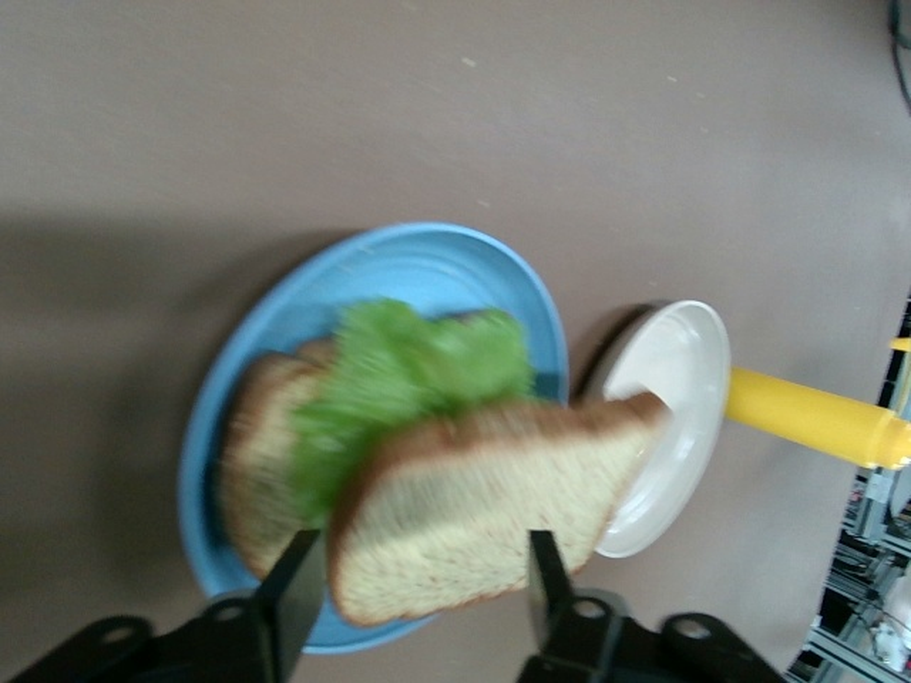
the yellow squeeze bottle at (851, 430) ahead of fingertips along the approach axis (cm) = 26.4
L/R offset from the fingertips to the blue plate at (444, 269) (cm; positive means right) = 0.3
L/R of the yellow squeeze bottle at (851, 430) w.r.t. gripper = right
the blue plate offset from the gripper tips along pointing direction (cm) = 10.0
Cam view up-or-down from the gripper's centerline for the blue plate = up
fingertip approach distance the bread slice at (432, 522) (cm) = 3.9
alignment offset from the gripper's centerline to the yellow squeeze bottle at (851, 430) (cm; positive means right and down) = 31.8, 2.6
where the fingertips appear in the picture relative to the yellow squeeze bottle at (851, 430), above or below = below
